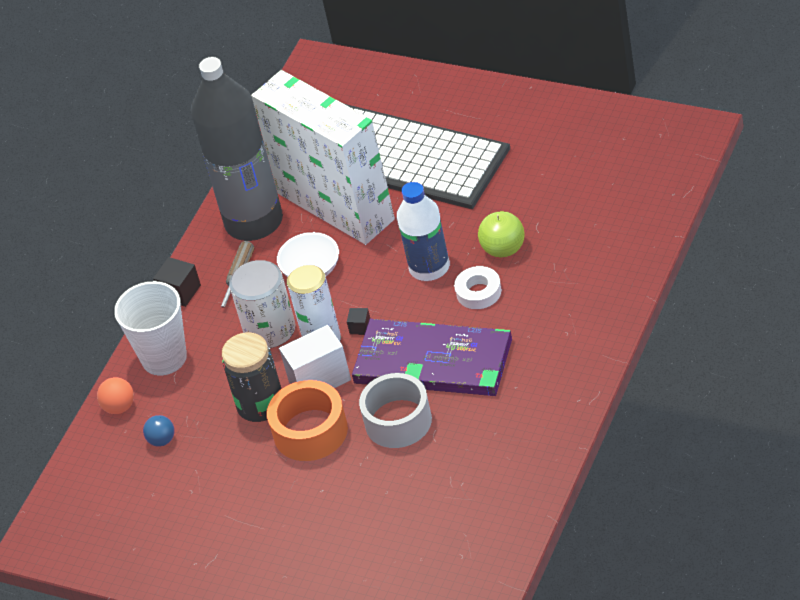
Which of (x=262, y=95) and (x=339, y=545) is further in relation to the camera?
(x=262, y=95)

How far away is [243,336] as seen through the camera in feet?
12.586

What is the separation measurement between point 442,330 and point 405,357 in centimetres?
6.7

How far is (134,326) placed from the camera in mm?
3971

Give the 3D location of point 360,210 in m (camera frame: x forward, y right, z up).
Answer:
(4.034, -0.056, 0.127)

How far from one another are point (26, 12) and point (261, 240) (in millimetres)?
1947

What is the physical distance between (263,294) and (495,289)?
0.326m

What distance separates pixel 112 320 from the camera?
5.281 m

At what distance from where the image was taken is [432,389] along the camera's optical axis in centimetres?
387.6

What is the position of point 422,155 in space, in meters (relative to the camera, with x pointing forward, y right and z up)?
(4.167, 0.033, 0.212)

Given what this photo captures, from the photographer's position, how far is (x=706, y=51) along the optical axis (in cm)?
551.5

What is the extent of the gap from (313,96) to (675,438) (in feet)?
3.882

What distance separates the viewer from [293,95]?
4.017m

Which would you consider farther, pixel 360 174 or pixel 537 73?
pixel 537 73

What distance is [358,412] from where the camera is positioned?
387.3 cm

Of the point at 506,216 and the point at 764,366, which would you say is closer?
the point at 506,216

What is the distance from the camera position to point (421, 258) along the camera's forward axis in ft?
13.067
